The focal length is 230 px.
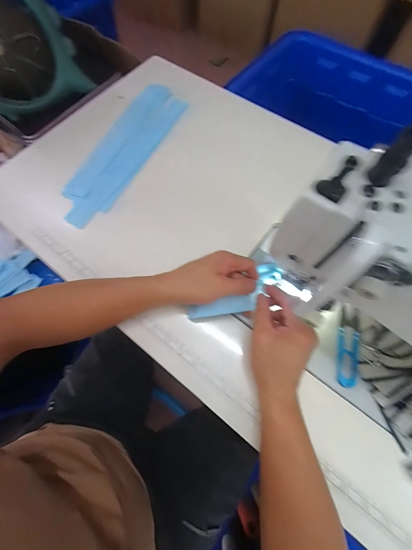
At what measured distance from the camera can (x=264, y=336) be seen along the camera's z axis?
0.278 m

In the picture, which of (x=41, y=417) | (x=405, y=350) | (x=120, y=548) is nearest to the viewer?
(x=120, y=548)

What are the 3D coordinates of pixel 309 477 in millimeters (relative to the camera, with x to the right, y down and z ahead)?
(110, 216, 244)

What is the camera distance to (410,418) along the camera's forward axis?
290mm

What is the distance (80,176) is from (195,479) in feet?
1.975

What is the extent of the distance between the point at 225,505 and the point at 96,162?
0.656 meters

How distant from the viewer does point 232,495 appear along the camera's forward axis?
15.49 inches

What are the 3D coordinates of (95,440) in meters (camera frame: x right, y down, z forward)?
(-0.173, 0.259, 0.360)

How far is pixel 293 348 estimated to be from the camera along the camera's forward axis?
0.258 meters

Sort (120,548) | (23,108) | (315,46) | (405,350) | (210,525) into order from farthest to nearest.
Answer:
1. (315,46)
2. (23,108)
3. (210,525)
4. (405,350)
5. (120,548)

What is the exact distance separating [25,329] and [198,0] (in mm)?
2502

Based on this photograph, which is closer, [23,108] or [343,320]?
[343,320]

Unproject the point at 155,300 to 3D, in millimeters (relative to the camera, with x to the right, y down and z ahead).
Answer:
(-68, 34, 308)

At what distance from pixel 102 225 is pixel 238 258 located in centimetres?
29.4

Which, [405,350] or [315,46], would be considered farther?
[315,46]

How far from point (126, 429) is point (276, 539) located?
1.113ft

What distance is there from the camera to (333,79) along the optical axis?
892 millimetres

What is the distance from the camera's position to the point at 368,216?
151 mm

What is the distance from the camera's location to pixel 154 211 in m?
0.477

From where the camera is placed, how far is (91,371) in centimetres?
47.5

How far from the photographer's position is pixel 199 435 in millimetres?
475

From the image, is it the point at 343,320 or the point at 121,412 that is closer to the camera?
the point at 343,320

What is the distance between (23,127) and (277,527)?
859 mm
